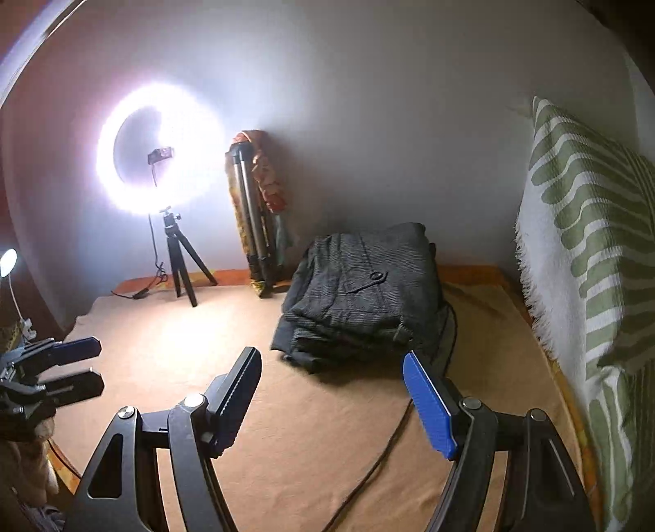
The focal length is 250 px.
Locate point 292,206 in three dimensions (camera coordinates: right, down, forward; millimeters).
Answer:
(-82, -164, 516)

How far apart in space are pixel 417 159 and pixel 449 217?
0.140m

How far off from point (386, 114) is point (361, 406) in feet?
1.590

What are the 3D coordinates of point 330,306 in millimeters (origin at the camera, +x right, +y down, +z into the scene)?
(0, 32, 341)

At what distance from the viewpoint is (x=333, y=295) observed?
0.368 metres

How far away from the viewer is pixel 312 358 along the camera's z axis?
31.7 centimetres

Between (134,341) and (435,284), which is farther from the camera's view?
(134,341)

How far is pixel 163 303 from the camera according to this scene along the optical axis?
1.747ft

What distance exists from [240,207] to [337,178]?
0.706ft

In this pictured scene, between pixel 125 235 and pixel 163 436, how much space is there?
83.8 centimetres

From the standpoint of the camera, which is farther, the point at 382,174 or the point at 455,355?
the point at 382,174

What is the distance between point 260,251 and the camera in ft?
1.589

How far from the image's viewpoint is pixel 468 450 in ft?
0.163

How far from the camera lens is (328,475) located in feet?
0.710

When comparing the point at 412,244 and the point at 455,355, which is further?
the point at 412,244

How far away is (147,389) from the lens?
0.315 metres

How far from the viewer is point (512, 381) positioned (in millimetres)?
272
